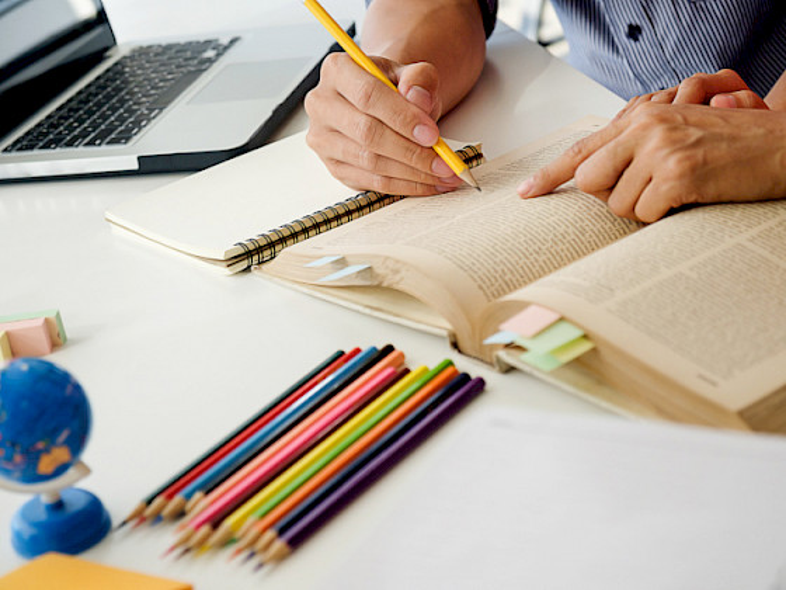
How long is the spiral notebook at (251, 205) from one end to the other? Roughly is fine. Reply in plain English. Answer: 11 inches, roughly.
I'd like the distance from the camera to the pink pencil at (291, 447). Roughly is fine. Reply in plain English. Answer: Somewhere near 26 inches.
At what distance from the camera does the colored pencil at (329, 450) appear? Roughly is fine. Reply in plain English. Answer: That's 26 inches.
